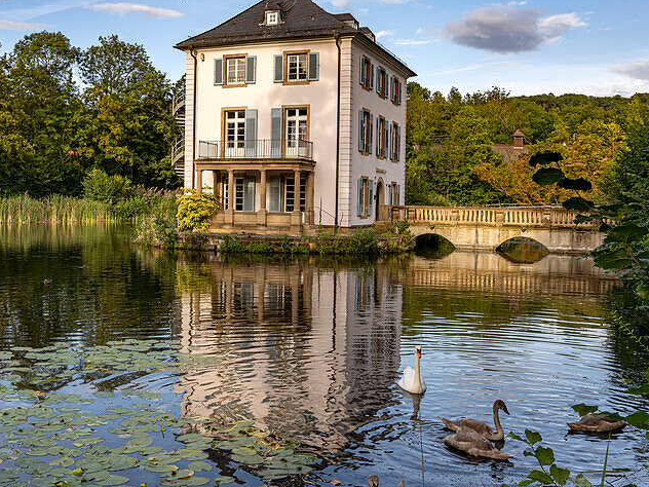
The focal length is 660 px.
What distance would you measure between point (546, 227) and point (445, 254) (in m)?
5.39

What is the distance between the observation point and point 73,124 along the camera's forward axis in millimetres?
54825

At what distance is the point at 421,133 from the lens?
166ft

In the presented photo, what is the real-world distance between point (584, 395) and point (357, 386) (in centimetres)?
282

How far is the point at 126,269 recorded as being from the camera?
2103 cm

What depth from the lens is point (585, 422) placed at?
7326 mm

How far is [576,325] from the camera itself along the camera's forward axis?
14233 millimetres

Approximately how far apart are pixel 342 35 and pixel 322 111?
3553 millimetres

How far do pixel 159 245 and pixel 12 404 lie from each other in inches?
901

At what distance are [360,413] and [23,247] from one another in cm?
2358

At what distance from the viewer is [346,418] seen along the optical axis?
24.6ft

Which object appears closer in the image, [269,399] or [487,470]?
[487,470]

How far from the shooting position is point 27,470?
560 centimetres

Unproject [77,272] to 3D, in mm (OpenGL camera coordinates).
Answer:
(-7489, -886, -19435)

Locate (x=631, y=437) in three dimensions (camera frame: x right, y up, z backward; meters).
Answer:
(3.16, -2.00, -7.30)

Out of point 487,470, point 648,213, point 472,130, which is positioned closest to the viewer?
point 487,470

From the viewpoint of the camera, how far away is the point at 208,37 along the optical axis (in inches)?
1267

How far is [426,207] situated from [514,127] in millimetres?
29456

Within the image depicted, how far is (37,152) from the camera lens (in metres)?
53.8

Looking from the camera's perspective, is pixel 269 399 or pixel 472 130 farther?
pixel 472 130

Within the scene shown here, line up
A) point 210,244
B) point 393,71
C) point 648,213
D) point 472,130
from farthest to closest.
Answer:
point 472,130 > point 393,71 > point 210,244 > point 648,213

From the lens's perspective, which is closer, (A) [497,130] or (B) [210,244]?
(B) [210,244]

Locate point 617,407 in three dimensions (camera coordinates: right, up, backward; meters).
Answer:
(3.43, -1.92, -8.27)
